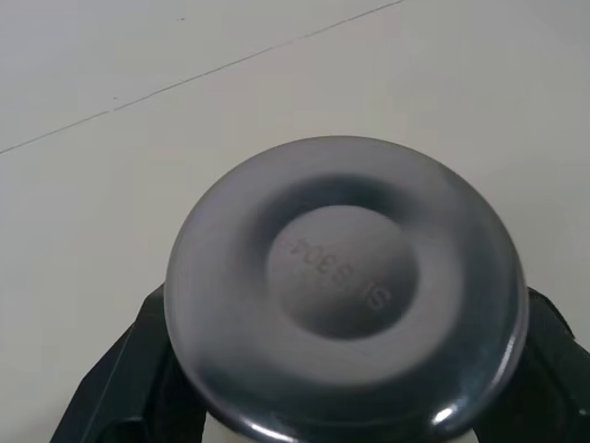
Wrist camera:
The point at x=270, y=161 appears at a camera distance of 0.070m.
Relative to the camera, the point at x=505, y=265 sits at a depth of 0.062m.
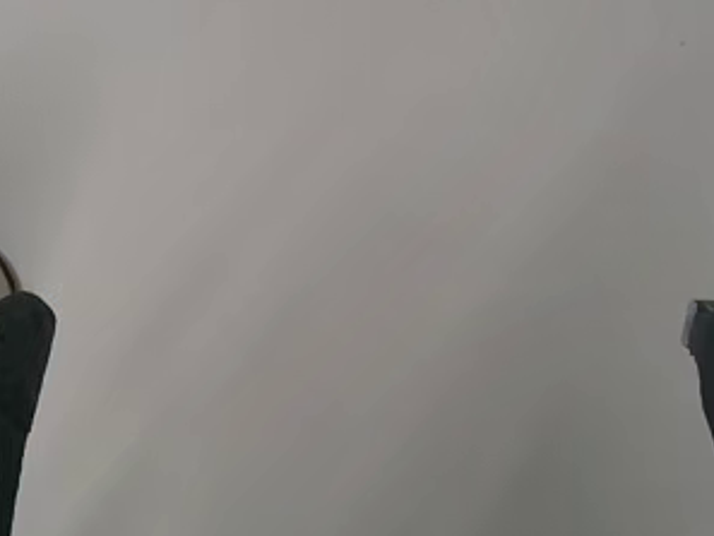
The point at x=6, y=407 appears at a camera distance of 0.087m.
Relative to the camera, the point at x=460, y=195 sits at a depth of 0.207m.
